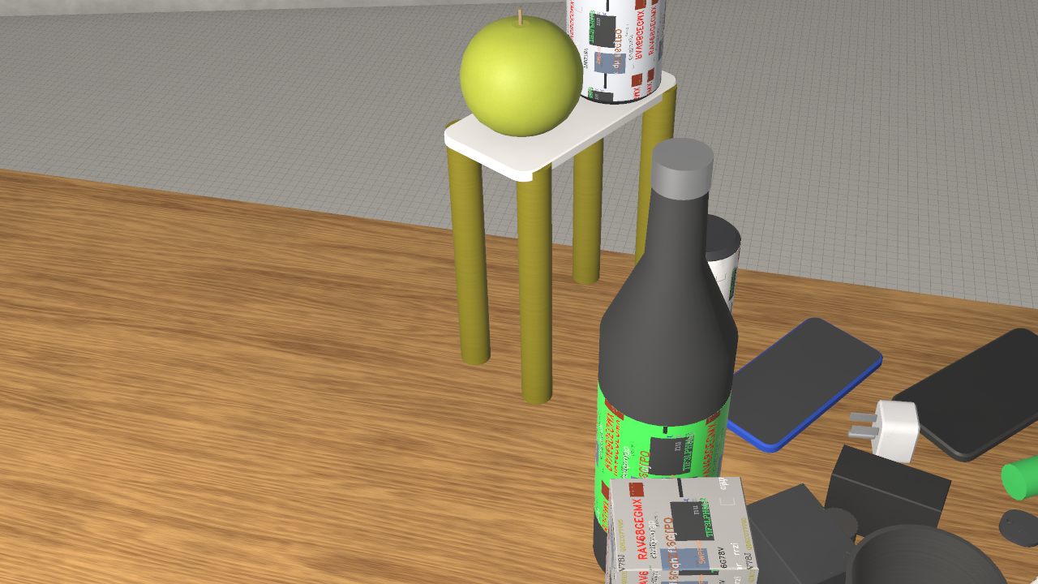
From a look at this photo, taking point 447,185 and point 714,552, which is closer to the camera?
point 714,552

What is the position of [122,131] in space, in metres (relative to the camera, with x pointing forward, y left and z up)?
(2.718, 0.926, 0.373)

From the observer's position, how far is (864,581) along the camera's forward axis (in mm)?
669

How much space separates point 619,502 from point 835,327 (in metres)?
0.351

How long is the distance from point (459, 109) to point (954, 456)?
2081 millimetres

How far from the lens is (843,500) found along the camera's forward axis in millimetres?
750

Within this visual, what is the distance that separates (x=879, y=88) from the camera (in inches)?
110.27

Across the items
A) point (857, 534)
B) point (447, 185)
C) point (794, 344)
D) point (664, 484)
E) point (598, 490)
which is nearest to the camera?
point (664, 484)

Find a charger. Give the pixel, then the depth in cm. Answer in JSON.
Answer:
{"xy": [890, 430], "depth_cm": 78.9}

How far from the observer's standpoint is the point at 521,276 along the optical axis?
0.792 m

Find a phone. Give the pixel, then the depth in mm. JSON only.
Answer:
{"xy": [796, 383], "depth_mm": 863}

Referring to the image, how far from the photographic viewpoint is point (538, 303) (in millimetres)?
801

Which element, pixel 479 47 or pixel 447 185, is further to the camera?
pixel 447 185

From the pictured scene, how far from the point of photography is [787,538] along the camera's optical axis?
698mm

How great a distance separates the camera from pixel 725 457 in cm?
81.9

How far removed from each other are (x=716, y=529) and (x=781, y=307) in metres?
0.363

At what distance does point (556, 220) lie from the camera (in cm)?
241.1

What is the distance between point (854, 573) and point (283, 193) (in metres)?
2.016

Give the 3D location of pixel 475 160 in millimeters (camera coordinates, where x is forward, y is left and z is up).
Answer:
(756, 28, 85)
